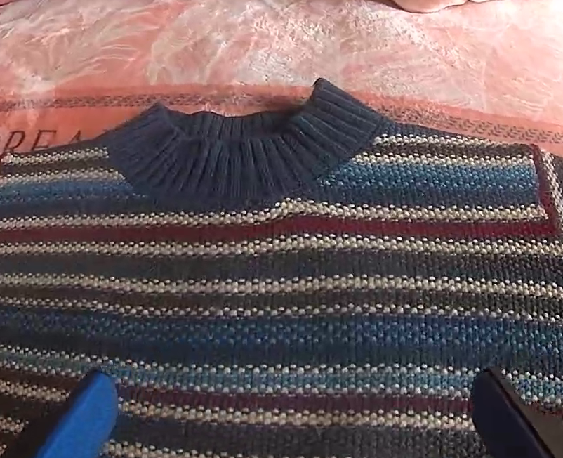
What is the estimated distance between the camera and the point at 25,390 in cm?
20.7

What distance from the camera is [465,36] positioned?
0.361 meters

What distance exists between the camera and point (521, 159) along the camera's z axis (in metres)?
0.253

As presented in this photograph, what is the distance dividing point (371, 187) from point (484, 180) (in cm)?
7.3

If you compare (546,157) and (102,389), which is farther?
(546,157)

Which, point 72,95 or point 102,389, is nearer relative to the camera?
point 102,389

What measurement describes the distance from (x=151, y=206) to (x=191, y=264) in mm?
54

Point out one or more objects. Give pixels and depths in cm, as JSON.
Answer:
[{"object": "striped sweater", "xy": [279, 315], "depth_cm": 22.1}, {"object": "pink bed", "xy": [293, 34], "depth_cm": 37.2}]

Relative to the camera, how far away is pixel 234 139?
0.295 metres

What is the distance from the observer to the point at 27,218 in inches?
10.92

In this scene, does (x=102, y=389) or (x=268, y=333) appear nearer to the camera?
(x=102, y=389)

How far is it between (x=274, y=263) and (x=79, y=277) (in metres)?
0.122

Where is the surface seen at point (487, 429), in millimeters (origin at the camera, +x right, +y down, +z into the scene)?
(53, 51, 94)

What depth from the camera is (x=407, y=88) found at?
318 millimetres

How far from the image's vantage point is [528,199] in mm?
237

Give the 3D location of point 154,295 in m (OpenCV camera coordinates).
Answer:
(-0.071, 0.037, 0.234)

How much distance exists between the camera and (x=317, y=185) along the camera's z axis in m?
0.258

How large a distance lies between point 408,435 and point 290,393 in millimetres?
61
